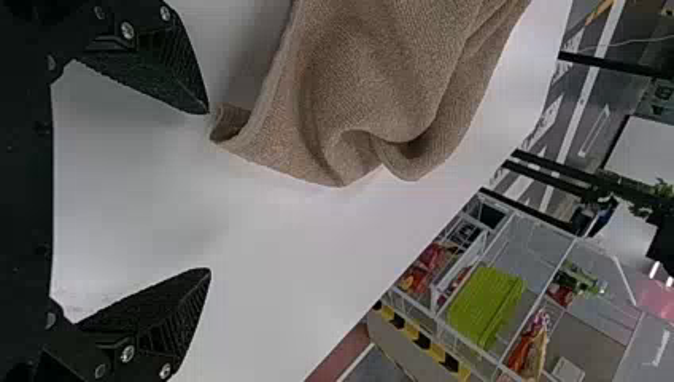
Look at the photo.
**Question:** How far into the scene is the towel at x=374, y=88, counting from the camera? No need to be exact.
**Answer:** 9 in

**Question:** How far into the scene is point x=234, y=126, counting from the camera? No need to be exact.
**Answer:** 8 in

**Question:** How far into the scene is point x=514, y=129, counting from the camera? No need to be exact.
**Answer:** 24 in

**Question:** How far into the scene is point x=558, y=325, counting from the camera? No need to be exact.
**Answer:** 78 in

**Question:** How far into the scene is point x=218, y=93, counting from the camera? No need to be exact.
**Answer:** 8 in

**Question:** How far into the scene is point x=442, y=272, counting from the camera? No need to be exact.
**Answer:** 77 in

